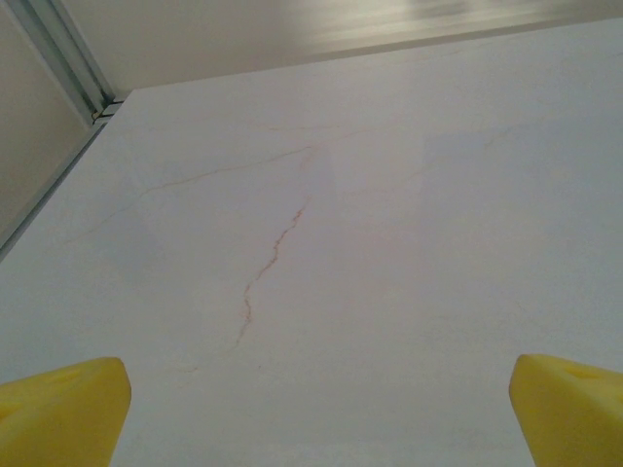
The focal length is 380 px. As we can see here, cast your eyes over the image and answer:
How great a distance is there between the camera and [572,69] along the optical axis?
0.30 metres

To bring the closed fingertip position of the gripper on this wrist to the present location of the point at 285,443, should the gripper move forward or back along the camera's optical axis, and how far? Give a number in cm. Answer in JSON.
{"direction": "forward", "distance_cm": 5.6}

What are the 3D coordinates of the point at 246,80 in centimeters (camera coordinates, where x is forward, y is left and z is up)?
(39.5, 6.7, 15.8)

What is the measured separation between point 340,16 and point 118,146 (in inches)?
10.03

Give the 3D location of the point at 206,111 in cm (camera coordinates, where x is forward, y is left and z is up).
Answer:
(36.0, 9.9, 11.5)

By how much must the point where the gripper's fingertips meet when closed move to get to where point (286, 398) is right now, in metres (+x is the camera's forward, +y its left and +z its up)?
(0.069, 0.012, -0.035)

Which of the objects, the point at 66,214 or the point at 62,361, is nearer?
the point at 62,361

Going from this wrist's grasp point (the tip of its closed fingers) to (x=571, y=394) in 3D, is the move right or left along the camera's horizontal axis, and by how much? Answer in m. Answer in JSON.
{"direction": "right", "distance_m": 0.048}

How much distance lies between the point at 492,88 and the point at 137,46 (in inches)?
14.77

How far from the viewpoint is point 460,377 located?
0.16 meters

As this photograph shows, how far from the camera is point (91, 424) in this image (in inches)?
3.16

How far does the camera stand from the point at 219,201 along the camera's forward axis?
0.859 feet

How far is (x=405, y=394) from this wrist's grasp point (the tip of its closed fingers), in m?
0.08

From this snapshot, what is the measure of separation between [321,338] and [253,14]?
0.36 metres

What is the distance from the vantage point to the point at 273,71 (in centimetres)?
39.9

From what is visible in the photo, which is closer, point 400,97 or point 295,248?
point 295,248

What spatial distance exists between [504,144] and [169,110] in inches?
11.83

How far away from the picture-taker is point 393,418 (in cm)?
15.0

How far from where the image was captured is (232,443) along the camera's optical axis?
0.15 meters

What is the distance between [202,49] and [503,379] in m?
0.43

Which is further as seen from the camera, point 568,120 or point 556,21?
point 556,21

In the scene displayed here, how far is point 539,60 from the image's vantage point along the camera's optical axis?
1.062 feet

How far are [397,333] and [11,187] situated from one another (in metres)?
0.39

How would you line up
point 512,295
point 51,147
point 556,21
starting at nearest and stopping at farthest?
point 512,295 < point 556,21 < point 51,147

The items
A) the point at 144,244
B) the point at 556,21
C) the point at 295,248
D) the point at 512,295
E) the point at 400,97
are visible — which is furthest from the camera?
the point at 556,21

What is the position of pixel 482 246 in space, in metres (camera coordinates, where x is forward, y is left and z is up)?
(0.200, -0.089, -0.007)

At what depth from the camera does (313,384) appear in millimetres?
164
